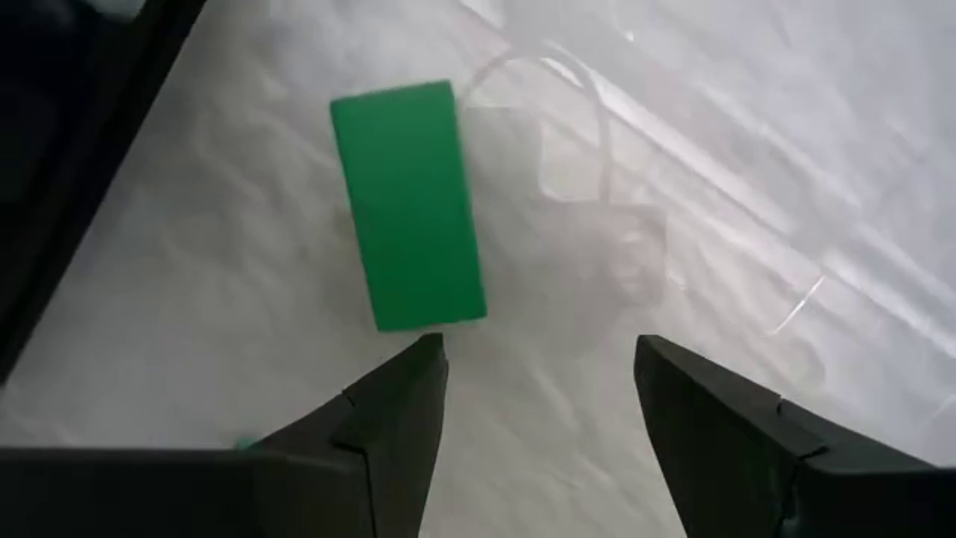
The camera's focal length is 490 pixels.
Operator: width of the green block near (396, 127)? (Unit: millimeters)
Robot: 29 mm
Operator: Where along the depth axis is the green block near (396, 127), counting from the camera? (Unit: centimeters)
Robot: 12.0 cm
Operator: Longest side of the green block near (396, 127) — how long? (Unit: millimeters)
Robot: 60 mm
